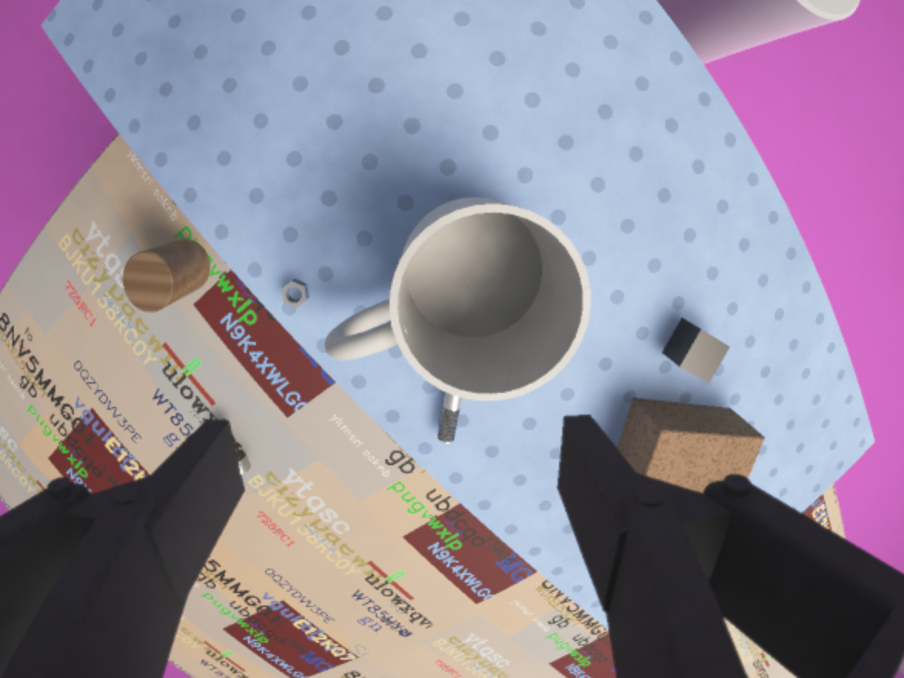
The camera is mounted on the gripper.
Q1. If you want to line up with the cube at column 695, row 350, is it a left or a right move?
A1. That's right.

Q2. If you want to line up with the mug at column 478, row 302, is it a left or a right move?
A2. That's right.

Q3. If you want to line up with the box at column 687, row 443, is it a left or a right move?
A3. That's right.

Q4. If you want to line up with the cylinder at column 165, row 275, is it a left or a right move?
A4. That's left.

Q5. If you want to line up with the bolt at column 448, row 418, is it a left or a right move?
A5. That's right.

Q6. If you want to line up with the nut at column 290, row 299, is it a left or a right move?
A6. That's left.

